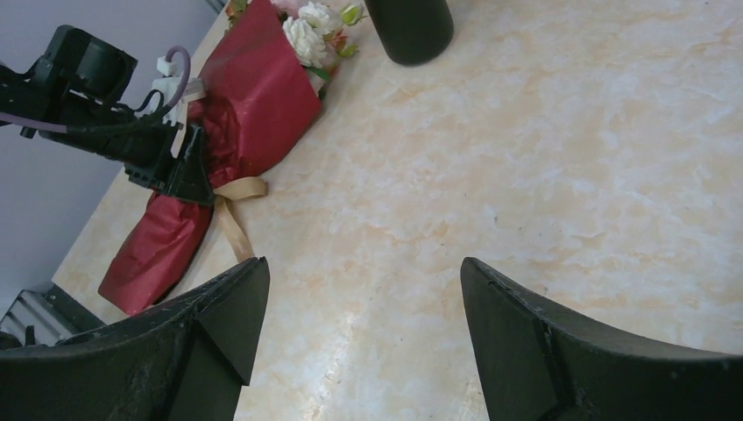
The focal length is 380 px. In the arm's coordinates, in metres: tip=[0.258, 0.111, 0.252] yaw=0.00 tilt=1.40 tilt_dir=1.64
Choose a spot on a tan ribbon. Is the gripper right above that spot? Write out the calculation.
Tan ribbon: at (249, 188)
Spot straight below the gripper: (474, 357)
Error right in the image ≈ -0.267 m
Error up in the image ≈ 0.233 m
Image right, in the arm's axes = (cos(yaw), sin(yaw)) = (cos(0.00), sin(0.00)) = (1.000, 0.000)
Image up, in the arm's axes = (-sin(yaw), cos(yaw)) = (0.000, 1.000)
Move = error right * image right + error up * image up = -0.267 * (1.000, 0.000) + 0.233 * (0.000, 1.000) = (-0.267, 0.233) m
Target = tip + move = (0.258, 0.111) + (-0.267, 0.233) = (-0.009, 0.344) m
Length of the move = sqrt((-0.267)^2 + 0.233^2) = 0.354 m
Lined up (within 0.02 m)? 0.354 >= 0.02, so no
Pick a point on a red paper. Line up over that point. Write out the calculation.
Red paper: at (256, 111)
Spot straight below the gripper: (474, 357)
Error right in the image ≈ -0.226 m
Error up in the image ≈ 0.309 m
Image right, in the arm's axes = (cos(yaw), sin(yaw)) = (cos(0.00), sin(0.00)) = (1.000, 0.000)
Image up, in the arm's axes = (-sin(yaw), cos(yaw)) = (0.000, 1.000)
Move = error right * image right + error up * image up = -0.226 * (1.000, 0.000) + 0.309 * (0.000, 1.000) = (-0.226, 0.309) m
Target = tip + move = (0.258, 0.111) + (-0.226, 0.309) = (0.032, 0.420) m
Length of the move = sqrt((-0.226)^2 + 0.309^2) = 0.383 m
Lined up already (within 0.02 m)? 0.383 >= 0.02, so no
